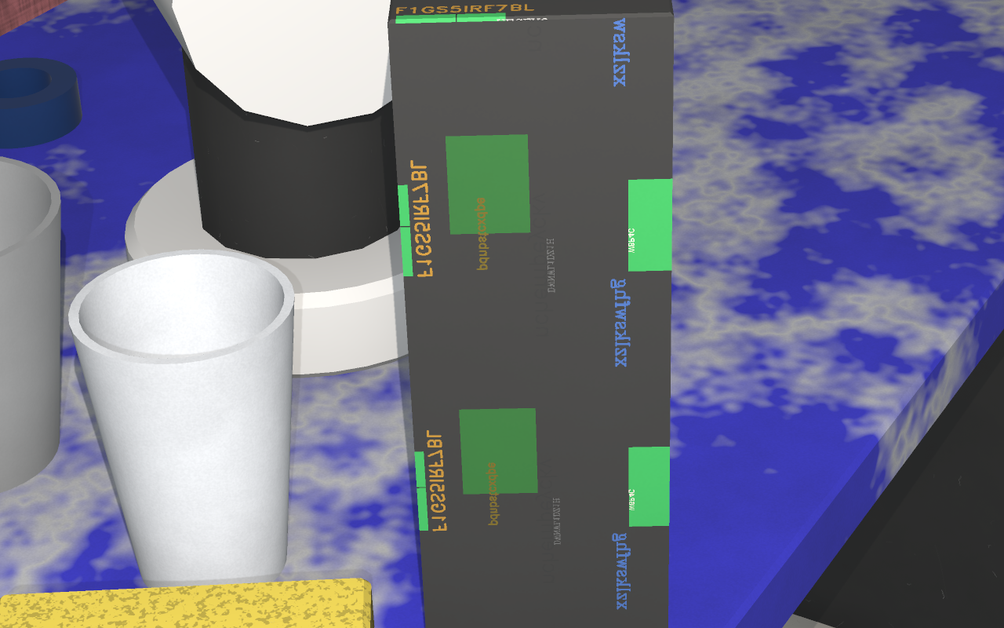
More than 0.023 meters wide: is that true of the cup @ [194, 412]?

yes

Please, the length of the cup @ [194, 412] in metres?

0.102 meters

